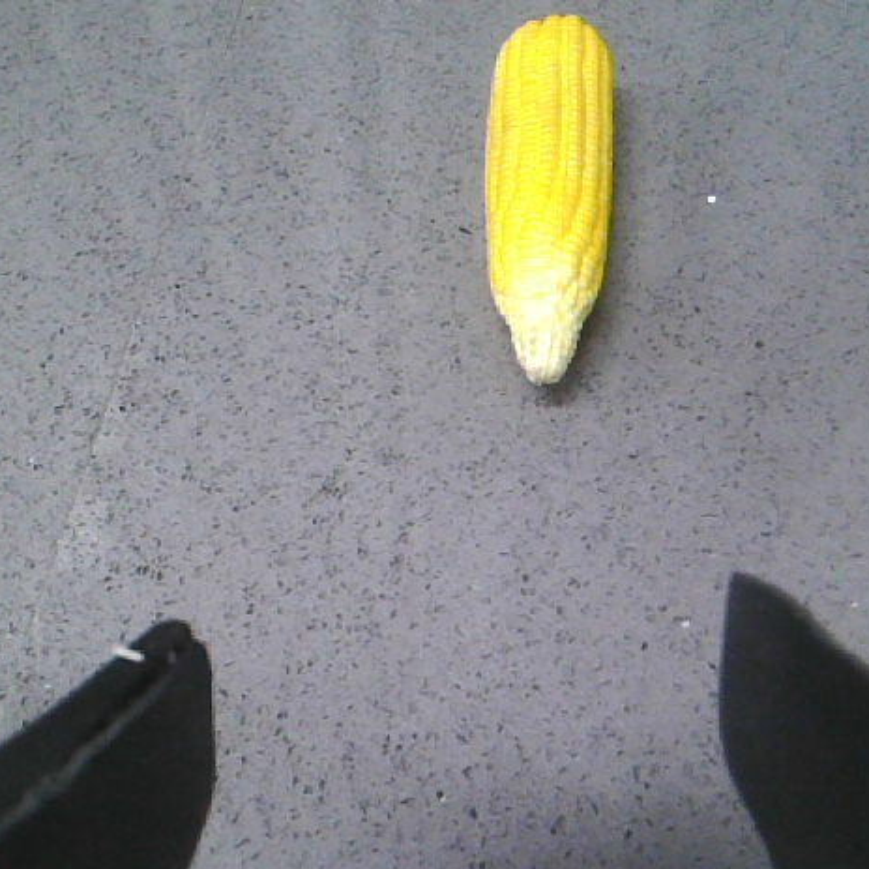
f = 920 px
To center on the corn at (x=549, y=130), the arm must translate right.
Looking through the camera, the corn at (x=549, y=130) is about 13.8 inches away.
